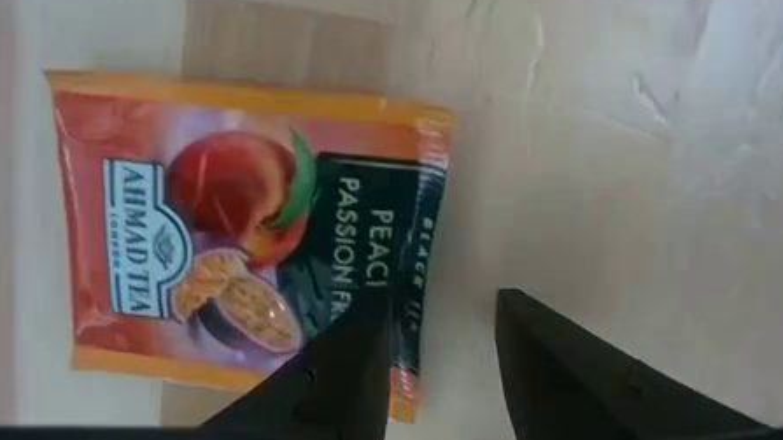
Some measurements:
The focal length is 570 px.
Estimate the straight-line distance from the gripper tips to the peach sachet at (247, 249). 39 mm
